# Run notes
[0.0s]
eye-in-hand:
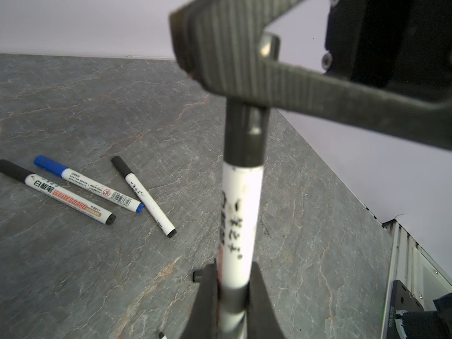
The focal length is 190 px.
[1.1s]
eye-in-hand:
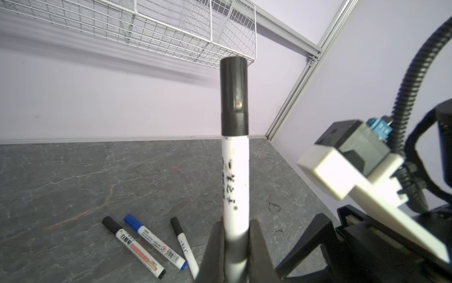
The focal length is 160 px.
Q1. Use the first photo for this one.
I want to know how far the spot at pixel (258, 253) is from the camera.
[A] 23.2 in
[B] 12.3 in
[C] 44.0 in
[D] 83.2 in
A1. B

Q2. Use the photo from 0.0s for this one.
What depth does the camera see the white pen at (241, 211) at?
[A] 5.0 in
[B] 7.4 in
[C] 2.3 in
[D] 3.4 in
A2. C

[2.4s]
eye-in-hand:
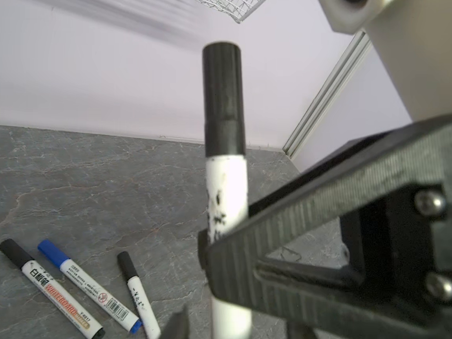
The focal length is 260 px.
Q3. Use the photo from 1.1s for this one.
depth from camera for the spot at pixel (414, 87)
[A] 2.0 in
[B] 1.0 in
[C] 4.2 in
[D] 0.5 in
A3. C

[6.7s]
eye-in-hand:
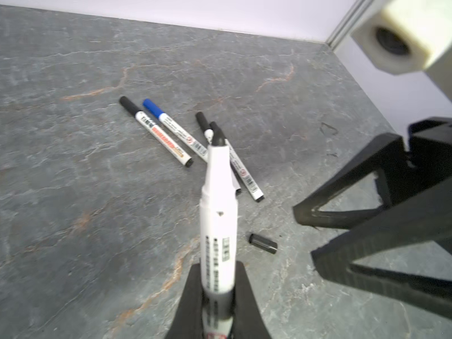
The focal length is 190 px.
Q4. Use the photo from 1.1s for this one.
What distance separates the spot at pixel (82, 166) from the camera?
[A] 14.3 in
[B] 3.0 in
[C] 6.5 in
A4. A

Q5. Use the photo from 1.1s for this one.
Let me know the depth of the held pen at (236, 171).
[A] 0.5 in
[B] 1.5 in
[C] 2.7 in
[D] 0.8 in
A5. C

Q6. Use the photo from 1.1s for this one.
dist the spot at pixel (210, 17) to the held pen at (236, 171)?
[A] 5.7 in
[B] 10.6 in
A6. B

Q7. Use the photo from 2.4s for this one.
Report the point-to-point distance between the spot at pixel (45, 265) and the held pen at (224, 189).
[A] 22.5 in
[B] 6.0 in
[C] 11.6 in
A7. C

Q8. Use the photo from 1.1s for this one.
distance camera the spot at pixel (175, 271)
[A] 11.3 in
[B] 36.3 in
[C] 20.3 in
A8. A

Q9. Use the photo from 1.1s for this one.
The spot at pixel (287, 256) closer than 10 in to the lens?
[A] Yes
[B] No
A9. A

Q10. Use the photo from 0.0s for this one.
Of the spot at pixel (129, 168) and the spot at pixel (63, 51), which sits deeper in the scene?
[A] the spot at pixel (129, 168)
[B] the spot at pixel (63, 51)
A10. B

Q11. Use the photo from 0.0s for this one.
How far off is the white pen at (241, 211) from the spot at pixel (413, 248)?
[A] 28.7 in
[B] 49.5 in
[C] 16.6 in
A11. A

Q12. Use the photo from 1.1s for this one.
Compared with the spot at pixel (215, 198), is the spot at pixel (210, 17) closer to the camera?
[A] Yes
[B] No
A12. A

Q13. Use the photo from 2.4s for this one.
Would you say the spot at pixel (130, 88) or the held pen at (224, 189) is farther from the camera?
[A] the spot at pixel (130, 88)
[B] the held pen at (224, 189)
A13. A

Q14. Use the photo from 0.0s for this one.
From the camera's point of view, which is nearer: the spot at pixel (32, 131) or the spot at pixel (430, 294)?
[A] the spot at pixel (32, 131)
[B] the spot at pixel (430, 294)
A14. A

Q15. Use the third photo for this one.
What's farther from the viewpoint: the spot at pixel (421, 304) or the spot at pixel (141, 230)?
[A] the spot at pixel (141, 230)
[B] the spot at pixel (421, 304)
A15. A

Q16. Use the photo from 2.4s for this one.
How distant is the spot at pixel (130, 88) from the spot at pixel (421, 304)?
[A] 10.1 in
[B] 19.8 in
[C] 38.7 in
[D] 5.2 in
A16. B

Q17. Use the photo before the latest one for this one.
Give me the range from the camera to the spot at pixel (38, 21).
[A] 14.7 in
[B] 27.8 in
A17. A

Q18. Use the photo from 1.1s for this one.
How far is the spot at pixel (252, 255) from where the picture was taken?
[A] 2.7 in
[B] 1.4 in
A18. A

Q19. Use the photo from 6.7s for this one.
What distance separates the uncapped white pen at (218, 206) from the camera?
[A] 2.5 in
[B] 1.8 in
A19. A

